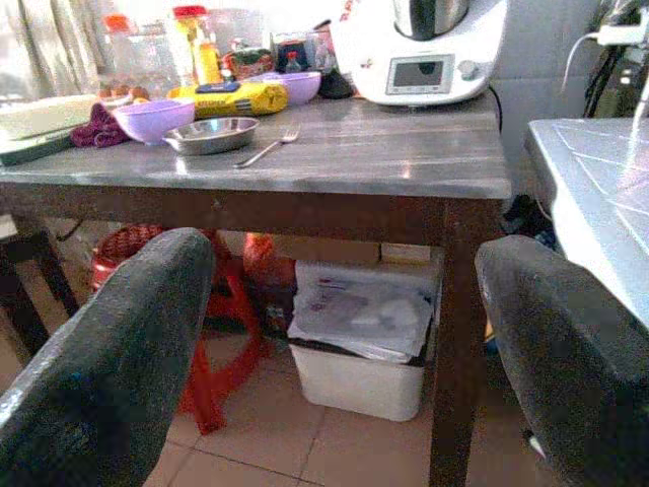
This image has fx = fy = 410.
I want to know how far the spot at pixel <496, 157> is from the camera. [cm] -> 50.4
the spot at pixel <304, 303> further than 50 cm from cam
Yes or no? -> Yes.
Which is more close to camera, the spot at pixel <290, 456> or the spot at pixel <443, 123>? -> spot at pixel <443, 123>
the depth at the spot at pixel <296, 321>? [cm] -> 99.8
